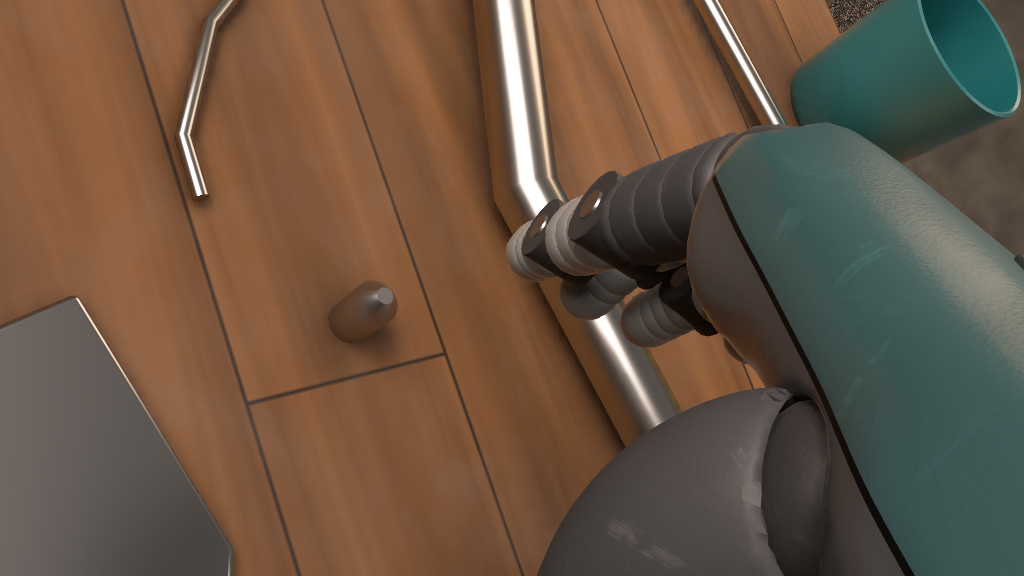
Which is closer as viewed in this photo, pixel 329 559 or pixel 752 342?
pixel 752 342

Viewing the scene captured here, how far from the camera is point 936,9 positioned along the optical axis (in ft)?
1.792

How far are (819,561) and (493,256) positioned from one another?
0.303 meters

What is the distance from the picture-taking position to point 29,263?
0.284 meters

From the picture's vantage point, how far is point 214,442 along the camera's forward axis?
0.297m

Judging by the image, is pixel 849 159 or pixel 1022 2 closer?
pixel 849 159

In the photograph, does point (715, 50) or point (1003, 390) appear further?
point (715, 50)

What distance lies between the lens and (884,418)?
86 mm

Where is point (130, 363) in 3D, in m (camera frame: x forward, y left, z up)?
(0.291, 0.116, -0.023)

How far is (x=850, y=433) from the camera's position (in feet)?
0.292

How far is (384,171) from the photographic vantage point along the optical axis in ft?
1.220

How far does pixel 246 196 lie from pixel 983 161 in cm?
133.1

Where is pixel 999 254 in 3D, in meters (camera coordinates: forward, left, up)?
(0.104, -0.053, 0.004)

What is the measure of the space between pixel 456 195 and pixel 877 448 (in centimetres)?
31.3

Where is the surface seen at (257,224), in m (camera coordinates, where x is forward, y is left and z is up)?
(0.332, 0.089, 0.022)

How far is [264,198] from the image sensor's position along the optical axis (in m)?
0.337

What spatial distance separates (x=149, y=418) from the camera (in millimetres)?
284

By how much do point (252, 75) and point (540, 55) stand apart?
12.3 cm

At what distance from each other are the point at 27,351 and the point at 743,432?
23.6cm

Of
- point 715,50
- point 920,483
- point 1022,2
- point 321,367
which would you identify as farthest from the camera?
point 1022,2

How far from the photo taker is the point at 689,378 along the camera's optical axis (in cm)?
42.9

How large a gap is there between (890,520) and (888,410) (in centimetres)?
1.1

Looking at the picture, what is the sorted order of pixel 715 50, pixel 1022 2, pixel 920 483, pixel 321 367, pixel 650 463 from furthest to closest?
pixel 1022 2, pixel 715 50, pixel 321 367, pixel 650 463, pixel 920 483
